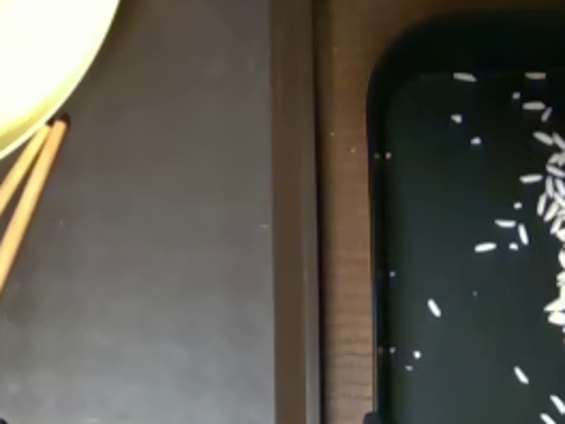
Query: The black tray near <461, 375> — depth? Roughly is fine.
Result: 0.24 m
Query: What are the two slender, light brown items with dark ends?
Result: Wooden sticks resembling chopsticks
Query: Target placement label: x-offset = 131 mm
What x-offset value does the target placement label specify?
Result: The label specifies an x-offset of 131 mm.
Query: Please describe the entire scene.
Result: A wooden surface is visible between a flat grey area with a brown edge on the left and a black tray on the right. White grains resembling rice are scattered in the black tray, with most of them gathered towards the right. At the upper left, part of a pale, rounded object appears next to two slender wooden sticks.
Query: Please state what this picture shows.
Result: The picture shows a top-down view of a dark tray holding scattered white grains beside a grey surface with a pale rounded object and two light wooden sticks.
